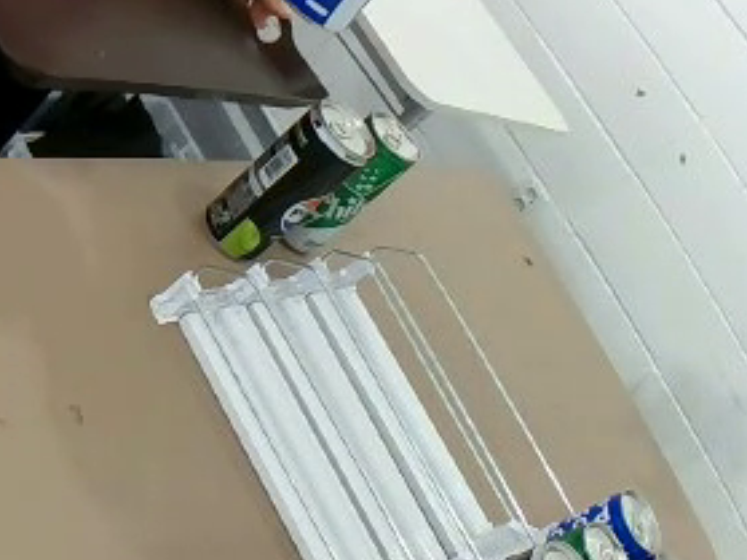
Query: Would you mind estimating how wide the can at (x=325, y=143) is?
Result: About 2.0 inches.
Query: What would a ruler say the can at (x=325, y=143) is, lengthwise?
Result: About 5.5 inches.
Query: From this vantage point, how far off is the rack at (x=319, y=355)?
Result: About 29.0 inches.
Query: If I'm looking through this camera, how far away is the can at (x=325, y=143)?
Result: About 26.7 inches.
